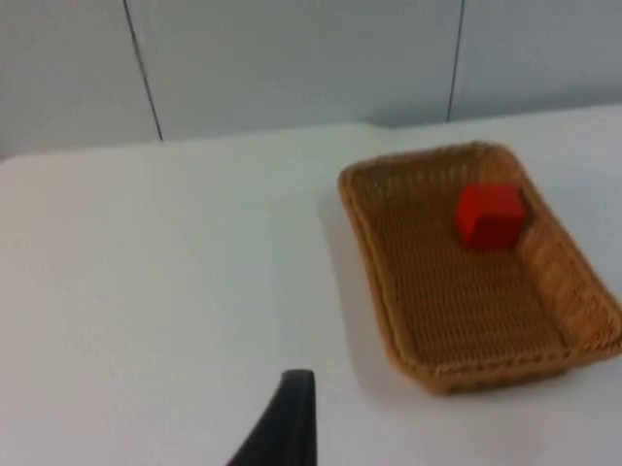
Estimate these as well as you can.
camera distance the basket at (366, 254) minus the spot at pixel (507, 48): -10 in.
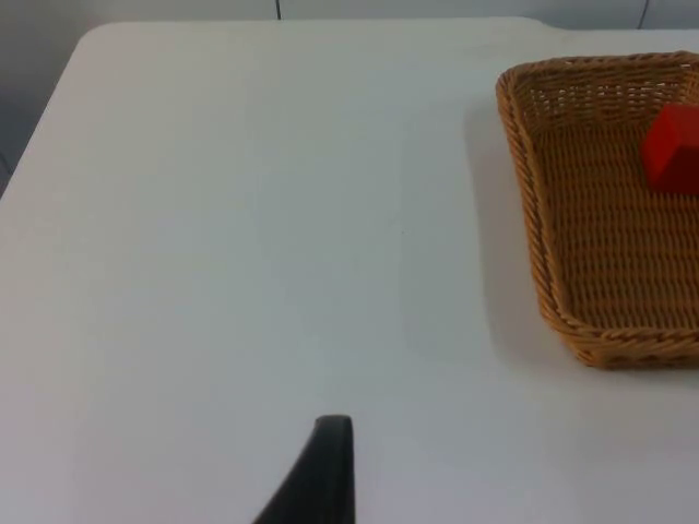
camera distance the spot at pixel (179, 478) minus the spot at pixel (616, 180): -6 in.
